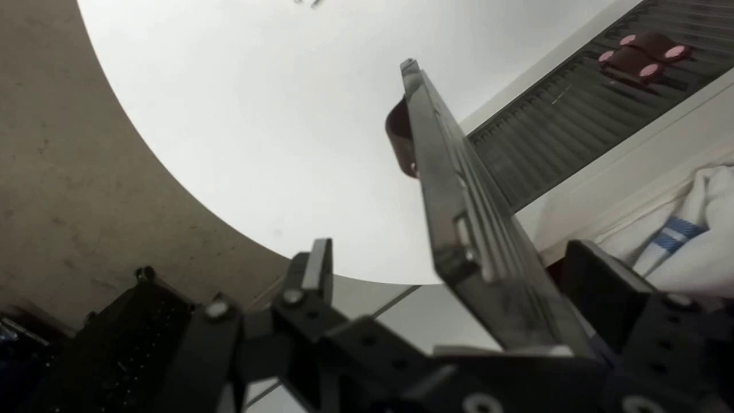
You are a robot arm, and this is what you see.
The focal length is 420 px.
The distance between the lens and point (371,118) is 595 mm.
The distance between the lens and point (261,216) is 680 mm.
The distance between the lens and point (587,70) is 460 mm.
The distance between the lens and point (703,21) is 387 mm.
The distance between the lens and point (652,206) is 309 mm.
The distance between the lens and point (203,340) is 98 mm.
